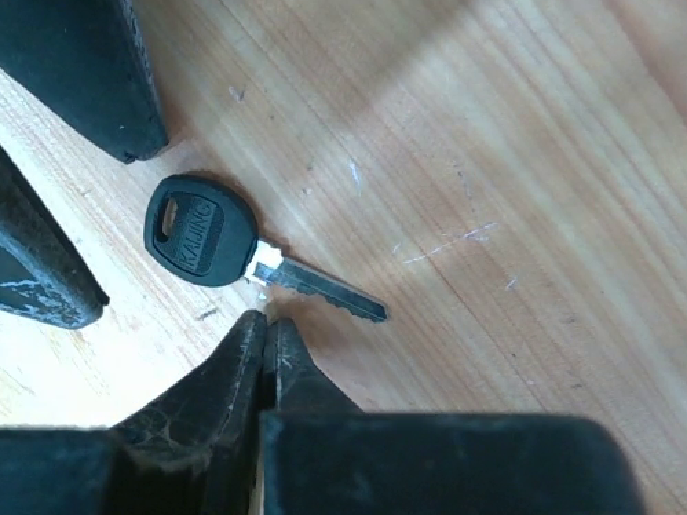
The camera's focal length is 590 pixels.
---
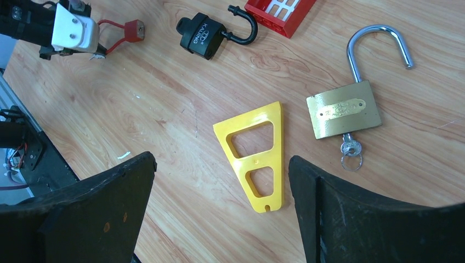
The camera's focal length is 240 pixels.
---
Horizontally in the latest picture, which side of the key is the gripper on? left
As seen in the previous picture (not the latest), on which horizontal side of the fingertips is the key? left
